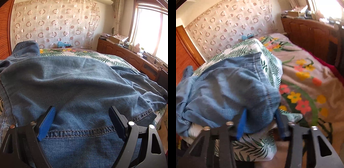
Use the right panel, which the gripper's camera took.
1. In this photo, does point (295, 40) lie less than 0.6 metres from the point the shot was taken from? (Y/N)
N
2. Compute the norm of the vector from point (245, 22) to point (223, 32).
approx. 0.59 metres
3. What depth does the camera see point (198, 61) at?
approx. 1.35 metres
